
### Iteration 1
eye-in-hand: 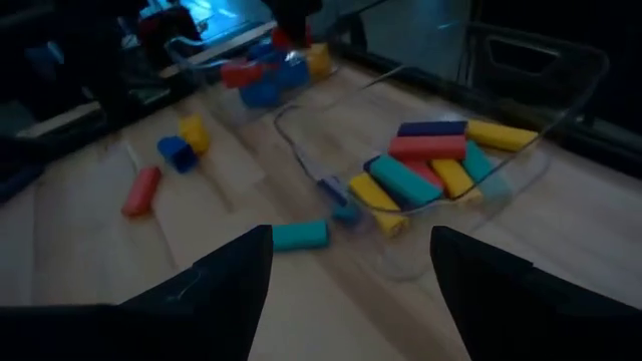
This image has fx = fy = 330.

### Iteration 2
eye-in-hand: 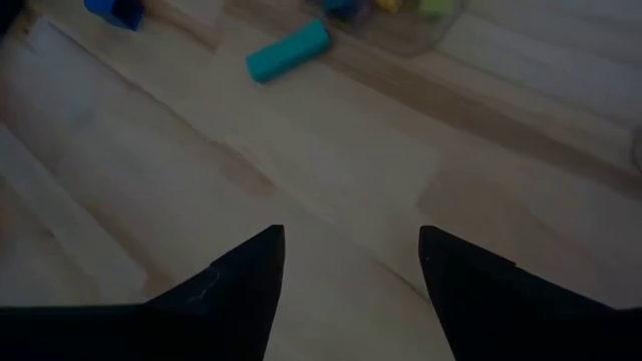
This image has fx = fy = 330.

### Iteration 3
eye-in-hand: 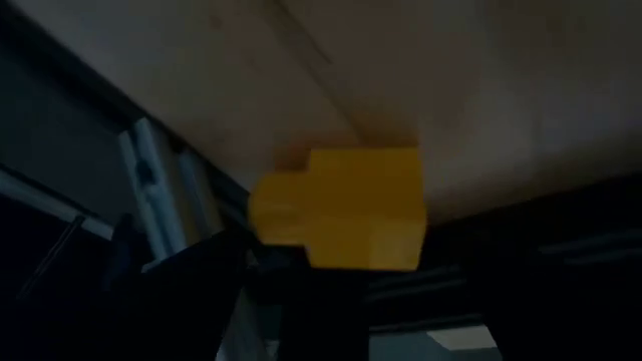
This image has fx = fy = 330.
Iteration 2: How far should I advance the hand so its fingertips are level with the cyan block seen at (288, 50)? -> 8 inches.
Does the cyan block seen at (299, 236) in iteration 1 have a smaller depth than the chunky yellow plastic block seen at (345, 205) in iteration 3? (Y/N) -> N.
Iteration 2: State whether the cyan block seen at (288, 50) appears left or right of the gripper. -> Left.
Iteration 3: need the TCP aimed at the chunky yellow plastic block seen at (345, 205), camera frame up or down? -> Up.
